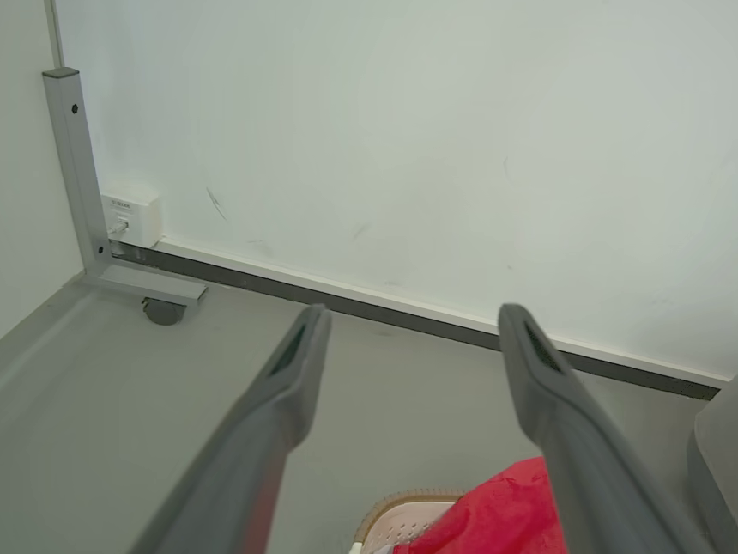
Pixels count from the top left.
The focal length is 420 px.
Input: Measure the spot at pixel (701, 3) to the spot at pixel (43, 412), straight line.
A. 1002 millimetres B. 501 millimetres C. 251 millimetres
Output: A
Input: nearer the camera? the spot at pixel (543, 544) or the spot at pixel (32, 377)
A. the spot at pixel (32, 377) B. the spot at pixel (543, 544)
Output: B
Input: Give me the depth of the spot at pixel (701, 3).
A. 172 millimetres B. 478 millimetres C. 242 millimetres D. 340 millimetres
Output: B
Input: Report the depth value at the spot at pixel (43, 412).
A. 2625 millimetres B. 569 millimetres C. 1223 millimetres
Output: B
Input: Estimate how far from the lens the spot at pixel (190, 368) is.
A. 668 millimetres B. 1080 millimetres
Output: A
